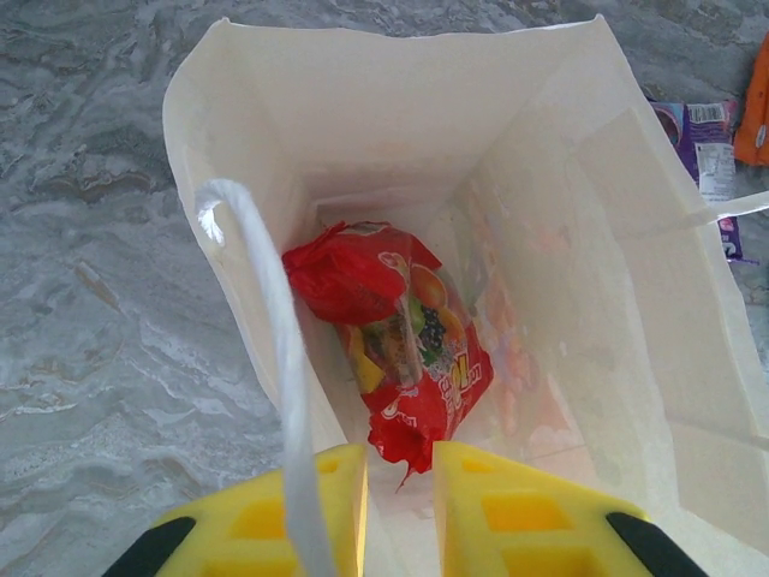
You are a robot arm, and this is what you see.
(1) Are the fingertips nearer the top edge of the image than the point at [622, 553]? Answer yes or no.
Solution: yes
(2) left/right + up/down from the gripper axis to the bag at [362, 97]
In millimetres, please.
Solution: 14 mm to the left / 60 mm up
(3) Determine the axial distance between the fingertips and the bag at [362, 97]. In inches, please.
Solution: around 5.1 in
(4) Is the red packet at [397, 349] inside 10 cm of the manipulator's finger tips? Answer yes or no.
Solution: no
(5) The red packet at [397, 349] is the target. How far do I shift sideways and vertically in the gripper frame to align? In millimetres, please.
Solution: 1 mm to the right / 84 mm down
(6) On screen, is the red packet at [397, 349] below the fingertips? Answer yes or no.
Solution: no
